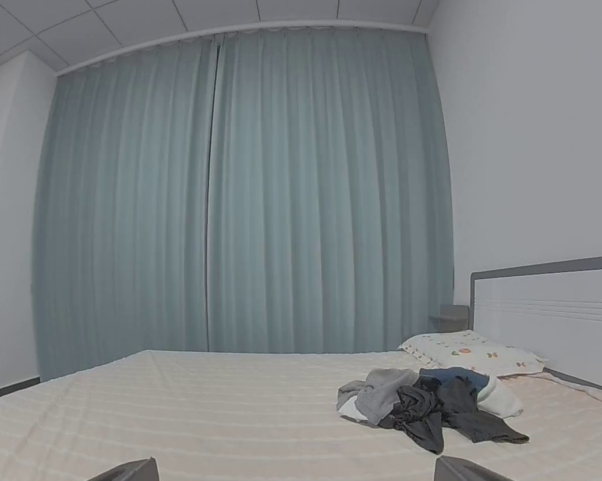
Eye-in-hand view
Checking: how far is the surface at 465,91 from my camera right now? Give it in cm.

181.0 centimeters

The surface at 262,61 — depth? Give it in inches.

90.2 inches

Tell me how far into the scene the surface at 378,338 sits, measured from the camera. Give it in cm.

190.3 centimeters

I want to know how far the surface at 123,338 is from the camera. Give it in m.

1.912 meters

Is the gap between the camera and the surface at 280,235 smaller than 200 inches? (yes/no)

yes

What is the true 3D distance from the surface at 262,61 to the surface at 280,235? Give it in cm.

142.4 centimeters

